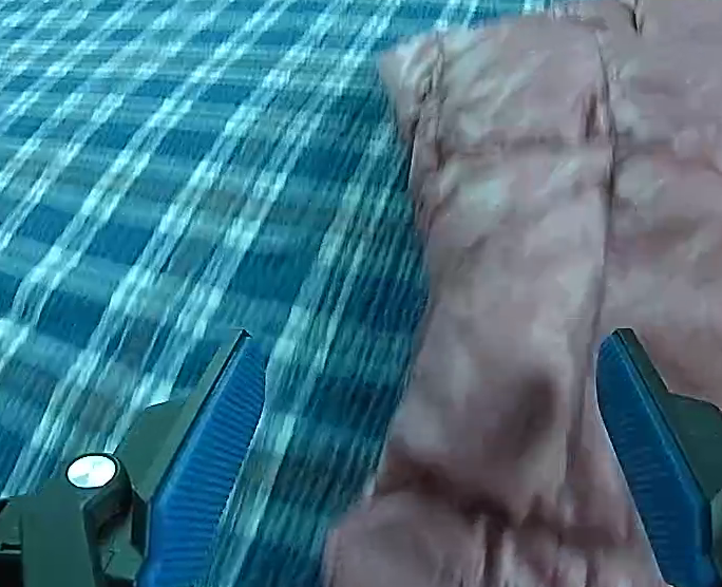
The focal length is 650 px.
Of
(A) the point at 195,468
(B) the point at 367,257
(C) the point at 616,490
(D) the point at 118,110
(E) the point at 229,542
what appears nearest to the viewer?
(A) the point at 195,468

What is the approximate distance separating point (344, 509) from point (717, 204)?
12.8 cm

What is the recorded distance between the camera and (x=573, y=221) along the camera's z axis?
0.526 ft

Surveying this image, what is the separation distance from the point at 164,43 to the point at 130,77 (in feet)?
0.10

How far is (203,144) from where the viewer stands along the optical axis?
0.26 meters

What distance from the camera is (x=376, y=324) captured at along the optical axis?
0.19 m

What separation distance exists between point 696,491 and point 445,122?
0.15m

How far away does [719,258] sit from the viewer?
5.76 inches

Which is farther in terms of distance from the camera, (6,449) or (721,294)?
(6,449)

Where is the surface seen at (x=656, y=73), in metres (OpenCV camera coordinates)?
(0.100, -0.073, 0.195)

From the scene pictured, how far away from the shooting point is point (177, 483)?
0.272 feet

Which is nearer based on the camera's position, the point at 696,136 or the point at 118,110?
the point at 696,136

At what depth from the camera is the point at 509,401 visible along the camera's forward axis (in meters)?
0.14

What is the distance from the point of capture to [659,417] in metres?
0.09

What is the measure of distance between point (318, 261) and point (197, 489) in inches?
5.09

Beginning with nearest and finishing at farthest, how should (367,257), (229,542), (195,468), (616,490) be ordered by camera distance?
(195,468), (616,490), (229,542), (367,257)

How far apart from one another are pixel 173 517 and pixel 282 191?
0.549 ft

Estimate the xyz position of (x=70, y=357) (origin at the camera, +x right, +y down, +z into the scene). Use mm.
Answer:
(-96, 24, 199)

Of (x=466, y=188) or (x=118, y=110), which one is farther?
(x=118, y=110)

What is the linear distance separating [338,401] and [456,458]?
0.177ft

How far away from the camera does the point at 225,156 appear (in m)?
0.25

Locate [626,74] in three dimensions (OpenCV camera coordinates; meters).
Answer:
(0.089, -0.072, 0.196)

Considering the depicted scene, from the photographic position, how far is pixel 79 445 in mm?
180
